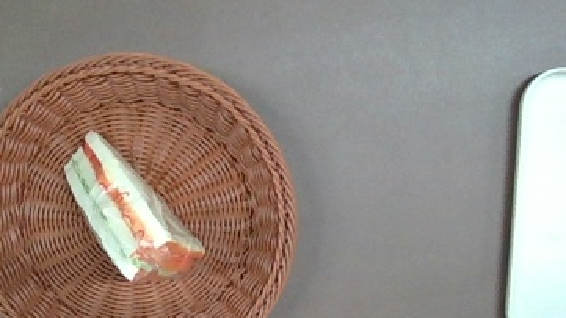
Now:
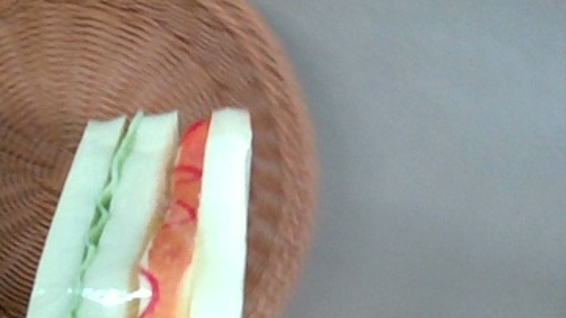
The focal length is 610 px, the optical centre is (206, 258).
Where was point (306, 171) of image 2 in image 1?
[280, 165]
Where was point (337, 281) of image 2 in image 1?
[328, 235]
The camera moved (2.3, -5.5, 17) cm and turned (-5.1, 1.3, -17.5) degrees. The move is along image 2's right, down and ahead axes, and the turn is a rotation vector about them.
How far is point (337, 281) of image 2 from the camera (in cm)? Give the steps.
Same point in image 1: (328, 235)
Lens distortion: small
With the camera's turn undone = (328, 235) rotated by (5.1, -1.3, 17.5) degrees = (324, 217)
Disparity in y = 217 - 281 = -64 px
Pixels from centre = 217 - 258 = -41 px
Depth = (focal length × move down - pixels from centre × move ahead) / disparity = (610 × (-5.5) - (-41) × 17) / (-64) = (-3355 - (-697)) / (-64) = -2658 / (-64) = 41.5 cm
